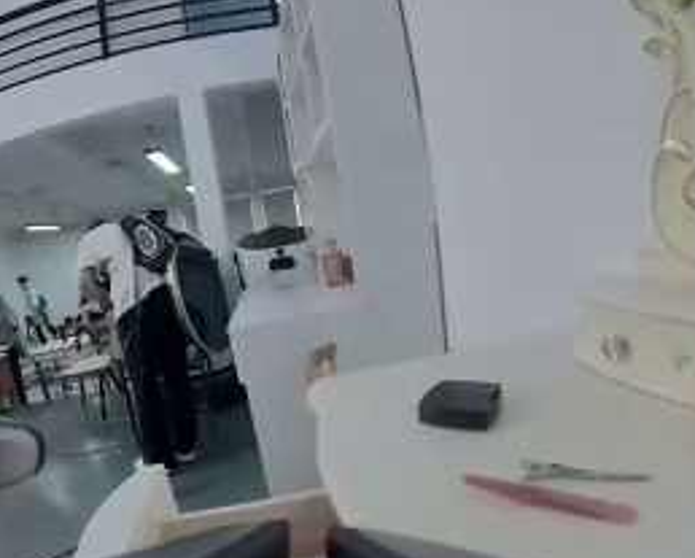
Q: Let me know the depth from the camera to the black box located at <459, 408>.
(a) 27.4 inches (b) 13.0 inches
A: (b)
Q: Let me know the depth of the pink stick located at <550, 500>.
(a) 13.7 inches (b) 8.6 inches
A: (b)
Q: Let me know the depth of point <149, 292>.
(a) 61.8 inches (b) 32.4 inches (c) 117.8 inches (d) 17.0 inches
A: (a)
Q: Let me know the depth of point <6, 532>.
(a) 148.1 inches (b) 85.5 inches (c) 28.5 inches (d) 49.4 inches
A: (d)
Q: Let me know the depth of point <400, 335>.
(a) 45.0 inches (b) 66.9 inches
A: (a)
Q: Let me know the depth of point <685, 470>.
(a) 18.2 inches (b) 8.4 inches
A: (b)
